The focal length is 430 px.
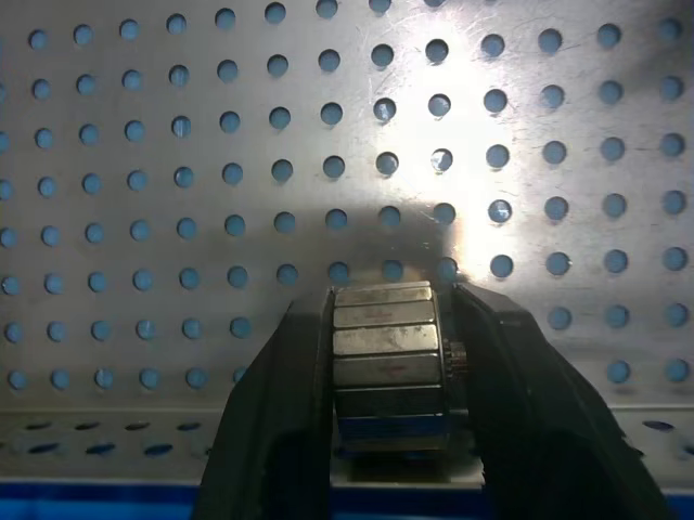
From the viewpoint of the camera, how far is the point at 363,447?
83mm

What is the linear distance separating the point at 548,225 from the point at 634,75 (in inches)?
1.85

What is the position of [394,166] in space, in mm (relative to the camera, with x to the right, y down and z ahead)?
(13, -27, 121)

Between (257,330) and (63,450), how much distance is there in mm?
58

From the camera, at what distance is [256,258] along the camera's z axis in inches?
4.89

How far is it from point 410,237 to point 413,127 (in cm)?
3.1

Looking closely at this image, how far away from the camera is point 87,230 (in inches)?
5.14

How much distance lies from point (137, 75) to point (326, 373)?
110 millimetres

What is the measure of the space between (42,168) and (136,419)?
83 millimetres

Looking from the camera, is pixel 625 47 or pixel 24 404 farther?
pixel 24 404

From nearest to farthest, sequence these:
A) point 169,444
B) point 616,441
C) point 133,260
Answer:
point 616,441, point 169,444, point 133,260

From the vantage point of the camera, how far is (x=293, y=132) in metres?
0.12

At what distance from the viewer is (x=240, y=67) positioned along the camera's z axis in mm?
124

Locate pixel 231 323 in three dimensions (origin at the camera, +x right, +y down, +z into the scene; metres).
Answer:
(-0.034, 0.018, 0.125)

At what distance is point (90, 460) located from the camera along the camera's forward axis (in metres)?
0.10

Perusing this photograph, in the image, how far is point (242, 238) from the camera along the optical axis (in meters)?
0.12

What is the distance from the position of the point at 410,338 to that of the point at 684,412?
0.08 meters

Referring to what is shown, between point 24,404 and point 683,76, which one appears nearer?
point 683,76

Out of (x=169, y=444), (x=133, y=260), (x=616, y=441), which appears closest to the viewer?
(x=616, y=441)

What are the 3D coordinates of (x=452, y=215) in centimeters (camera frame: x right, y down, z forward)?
(3.0, -1.3, 11.9)

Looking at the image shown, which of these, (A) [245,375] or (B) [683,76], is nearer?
(A) [245,375]

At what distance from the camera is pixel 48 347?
13.4 centimetres

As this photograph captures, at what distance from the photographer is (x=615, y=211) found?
0.12m
